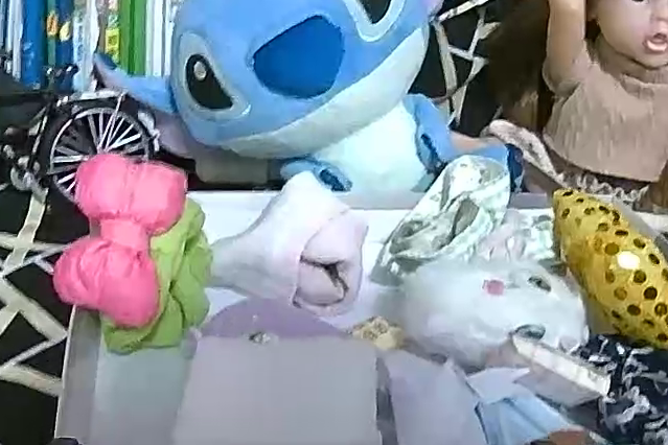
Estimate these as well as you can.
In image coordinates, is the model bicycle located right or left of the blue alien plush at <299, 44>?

Left.

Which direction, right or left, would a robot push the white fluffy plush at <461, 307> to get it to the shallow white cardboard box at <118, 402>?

Left.

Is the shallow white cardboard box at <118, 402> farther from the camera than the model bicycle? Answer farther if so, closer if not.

Closer.

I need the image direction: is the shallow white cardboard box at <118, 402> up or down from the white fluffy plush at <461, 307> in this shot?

Down.

